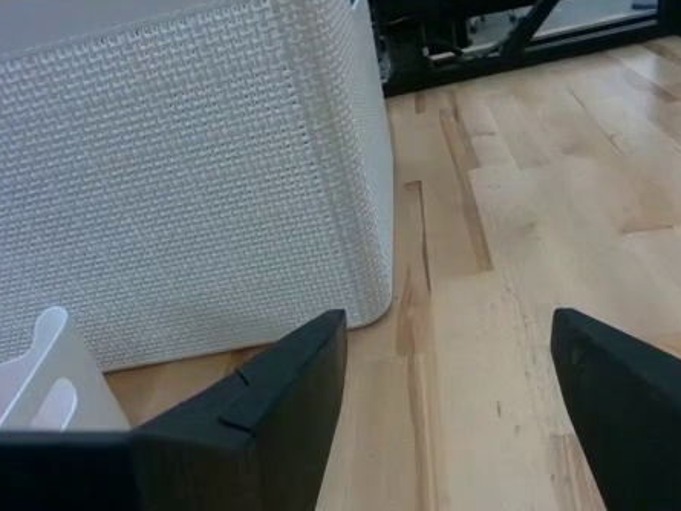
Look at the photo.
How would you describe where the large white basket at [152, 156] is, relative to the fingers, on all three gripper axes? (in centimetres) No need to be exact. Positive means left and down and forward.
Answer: 14, -1, 15
